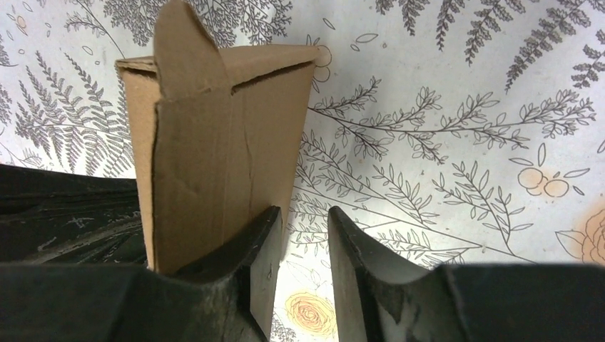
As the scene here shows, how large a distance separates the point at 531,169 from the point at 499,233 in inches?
1.31

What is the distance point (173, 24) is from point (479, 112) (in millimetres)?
119

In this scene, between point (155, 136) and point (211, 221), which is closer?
point (155, 136)

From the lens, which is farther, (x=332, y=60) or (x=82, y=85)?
(x=82, y=85)

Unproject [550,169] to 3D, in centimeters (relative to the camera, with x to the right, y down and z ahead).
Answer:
(10.1, -0.2, 12.6)

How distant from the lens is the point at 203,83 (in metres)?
0.07

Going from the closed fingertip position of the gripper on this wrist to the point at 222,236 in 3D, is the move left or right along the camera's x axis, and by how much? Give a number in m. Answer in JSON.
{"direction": "left", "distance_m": 0.027}

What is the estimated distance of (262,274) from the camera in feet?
0.31

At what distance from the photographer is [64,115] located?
0.23 m

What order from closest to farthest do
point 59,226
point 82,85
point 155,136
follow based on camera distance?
point 155,136 → point 59,226 → point 82,85

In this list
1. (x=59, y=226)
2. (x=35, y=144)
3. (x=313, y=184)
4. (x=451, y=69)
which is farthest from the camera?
(x=35, y=144)

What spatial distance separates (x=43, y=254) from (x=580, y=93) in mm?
183

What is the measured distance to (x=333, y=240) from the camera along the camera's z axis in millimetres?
125

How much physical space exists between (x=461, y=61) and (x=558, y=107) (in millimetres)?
40

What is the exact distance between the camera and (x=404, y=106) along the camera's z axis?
13.7cm

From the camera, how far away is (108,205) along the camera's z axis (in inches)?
4.11

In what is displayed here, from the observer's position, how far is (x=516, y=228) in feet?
0.46

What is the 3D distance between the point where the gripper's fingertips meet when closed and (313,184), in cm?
2.5

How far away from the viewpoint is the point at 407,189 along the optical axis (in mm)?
151

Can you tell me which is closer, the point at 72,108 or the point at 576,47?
the point at 576,47

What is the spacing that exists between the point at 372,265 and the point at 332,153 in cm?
8.8

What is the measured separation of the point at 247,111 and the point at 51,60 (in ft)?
0.65

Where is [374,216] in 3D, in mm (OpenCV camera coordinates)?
(36, 22, 164)

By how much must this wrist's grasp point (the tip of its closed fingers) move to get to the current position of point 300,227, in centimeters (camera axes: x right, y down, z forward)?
(-0.2, 1.3, 3.5)

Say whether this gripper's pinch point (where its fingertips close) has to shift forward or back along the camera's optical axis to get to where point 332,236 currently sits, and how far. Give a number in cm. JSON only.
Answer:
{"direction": "back", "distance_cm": 2.0}

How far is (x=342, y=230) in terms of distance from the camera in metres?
0.11

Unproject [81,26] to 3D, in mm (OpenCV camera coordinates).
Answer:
(-137, -91, 187)
